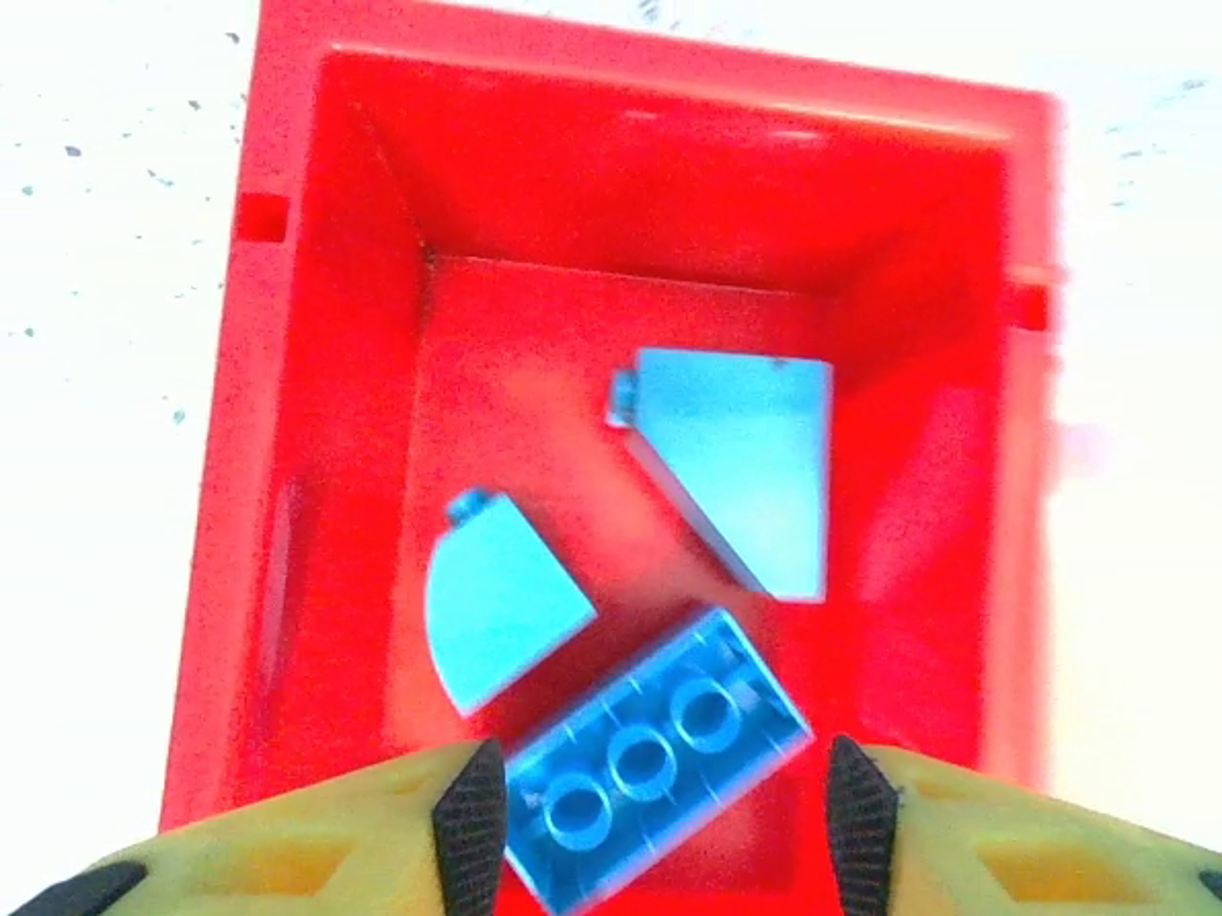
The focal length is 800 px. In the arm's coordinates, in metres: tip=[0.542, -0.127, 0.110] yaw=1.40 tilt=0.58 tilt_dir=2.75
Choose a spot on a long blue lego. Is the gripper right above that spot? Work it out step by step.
Long blue lego: at (654, 754)
Going straight down, the gripper lands at: (620, 693)
Error right in the picture: about 0.006 m
Error up in the picture: about -0.013 m
Picture right, in the arm's axes = (cos(yaw), sin(yaw)) = (cos(1.40), sin(1.40)) = (0.170, 0.985)
Picture up, in the arm's axes = (-sin(yaw), cos(yaw)) = (-0.985, 0.170)
Move = error right * picture right + error up * picture up = 0.006 * (0.170, 0.985) + (-0.013) * (-0.985, 0.170) = (0.014, 0.004) m
Goal = tip + move = (0.542, -0.127) + (0.014, 0.004) = (0.556, -0.123) m
Distance to move = sqrt(0.014^2 + 0.004^2) = 0.015 m
Lined up (within 0.02 m)? 0.015 < 0.02, so yes
